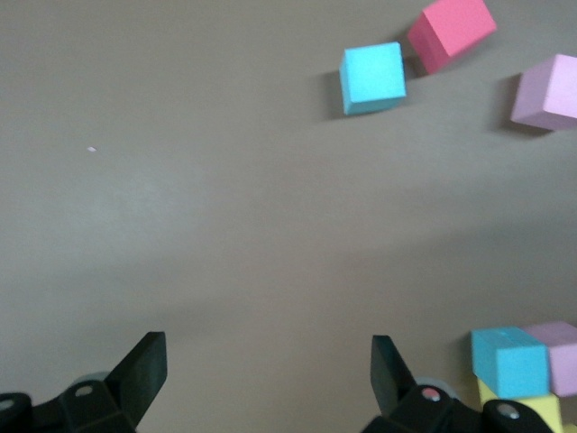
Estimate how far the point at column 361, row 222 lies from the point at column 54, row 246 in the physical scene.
Somewhere around 41.9 cm.
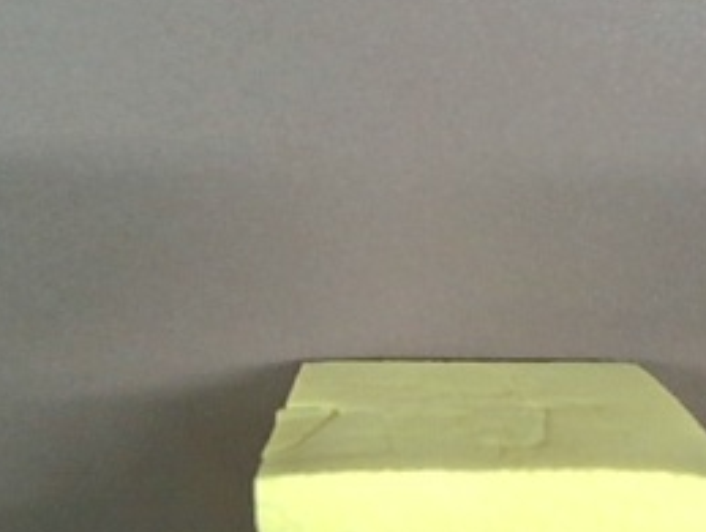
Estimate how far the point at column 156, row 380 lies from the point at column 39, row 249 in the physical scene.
Somewhere around 3.0 cm.
